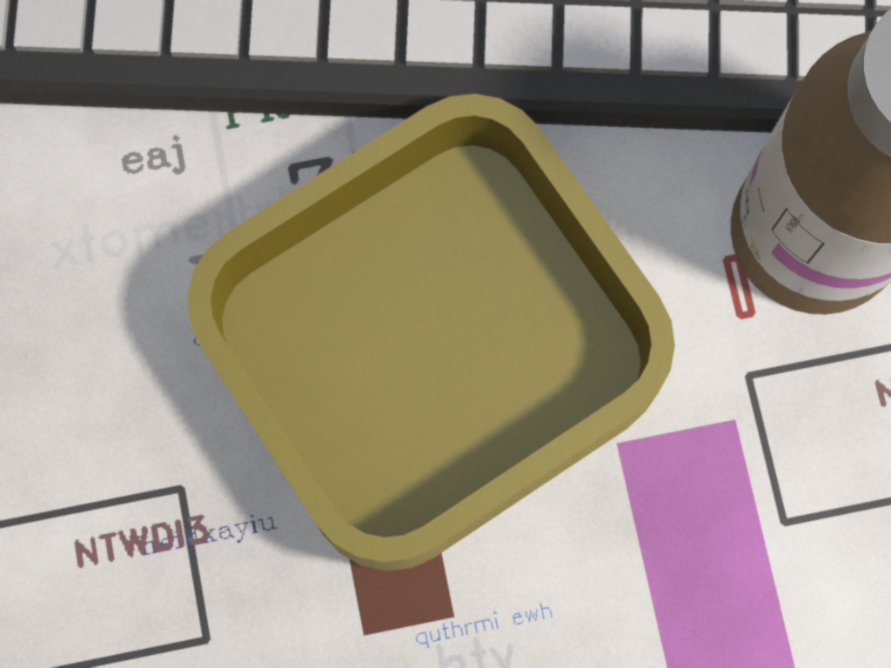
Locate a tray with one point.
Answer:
(431, 330)

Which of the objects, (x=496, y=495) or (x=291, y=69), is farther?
(x=291, y=69)

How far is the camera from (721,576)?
1.336 ft

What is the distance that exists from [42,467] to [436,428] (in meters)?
0.095

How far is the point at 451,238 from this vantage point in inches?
16.59

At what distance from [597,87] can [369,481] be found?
110 mm

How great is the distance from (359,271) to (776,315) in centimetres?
10.2

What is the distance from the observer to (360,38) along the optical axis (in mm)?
418

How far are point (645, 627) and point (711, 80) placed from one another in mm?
133

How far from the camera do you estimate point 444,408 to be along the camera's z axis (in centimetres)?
41.2

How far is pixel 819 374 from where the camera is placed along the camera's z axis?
41.8 cm

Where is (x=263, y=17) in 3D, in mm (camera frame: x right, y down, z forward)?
(-44, -77, 419)

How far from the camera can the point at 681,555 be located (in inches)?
16.07

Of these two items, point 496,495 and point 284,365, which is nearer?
point 496,495

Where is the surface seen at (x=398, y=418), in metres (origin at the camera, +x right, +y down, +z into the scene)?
(-0.011, 0.020, 0.412)

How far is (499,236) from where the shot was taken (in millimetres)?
422

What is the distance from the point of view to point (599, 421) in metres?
0.390
